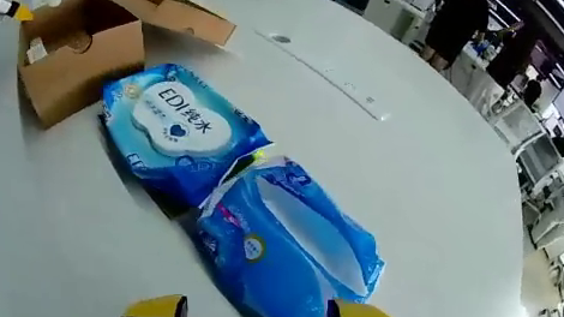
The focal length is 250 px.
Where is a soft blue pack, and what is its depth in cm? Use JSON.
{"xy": [288, 252], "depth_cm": 15.6}
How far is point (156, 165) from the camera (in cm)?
19.5
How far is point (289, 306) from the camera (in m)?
0.148
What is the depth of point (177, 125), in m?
0.218
